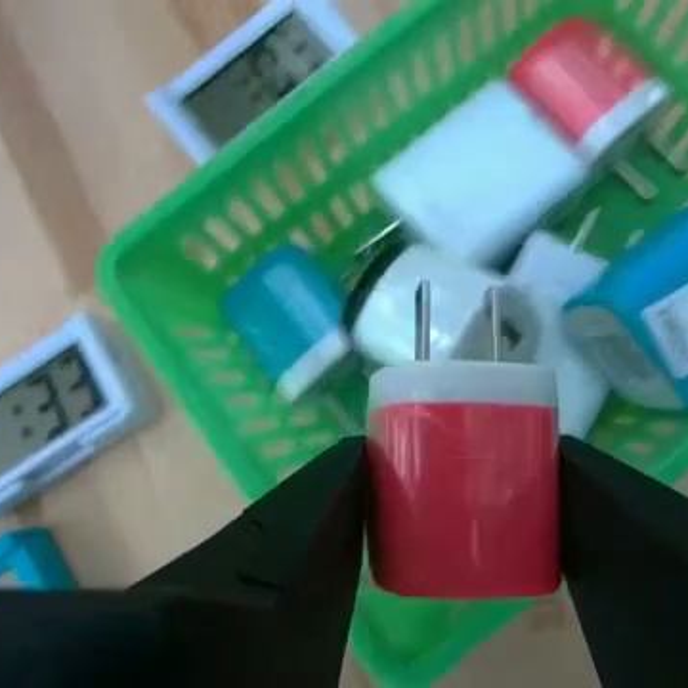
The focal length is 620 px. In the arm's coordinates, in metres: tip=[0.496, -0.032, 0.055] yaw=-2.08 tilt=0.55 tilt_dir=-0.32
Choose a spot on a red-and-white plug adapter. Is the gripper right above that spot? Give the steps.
Red-and-white plug adapter: pixel (461, 474)
Going straight down, the gripper lands at: (462, 459)
Gap right in the image ≈ 0.000 m
Gap up in the image ≈ -0.002 m
Image right, in the arm's axes = (cos(yaw), sin(yaw)) = (cos(-2.08), sin(-2.08)) = (-0.487, -0.873)
Image up, in the arm's axes = (-sin(yaw), cos(yaw)) = (0.873, -0.487)
Move = gap right * image right + gap up * image up = 0.000 * (-0.487, -0.873) + (-0.002) * (0.873, -0.487) = (-0.002, 0.001) m
Goal = tip + move = (0.496, -0.032) + (-0.002, 0.001) = (0.494, -0.031) m
Length of the move = sqrt((-0.002)^2 + 0.001^2) = 0.002 m
Lined up (within 0.02 m)? 0.002 < 0.02, so yes
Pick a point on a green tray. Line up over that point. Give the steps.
Green tray: pixel (180, 241)
Going straight down, the gripper lands at: (462, 459)
Gap right in the image ≈ -0.063 m
Gap up in the image ≈ 0.049 m
Image right, in the arm's axes = (cos(yaw), sin(yaw)) = (cos(-2.08), sin(-2.08)) = (-0.487, -0.873)
Image up, in the arm's axes = (-sin(yaw), cos(yaw)) = (0.873, -0.487)
Move = gap right * image right + gap up * image up = -0.063 * (-0.487, -0.873) + 0.049 * (0.873, -0.487) = (0.073, 0.031) m
Goal = tip + move = (0.496, -0.032) + (0.073, 0.031) = (0.569, -0.001) m
Length of the move = sqrt(0.073^2 + 0.031^2) = 0.079 m
Lined up already (within 0.02 m)? 0.079 >= 0.02, so no
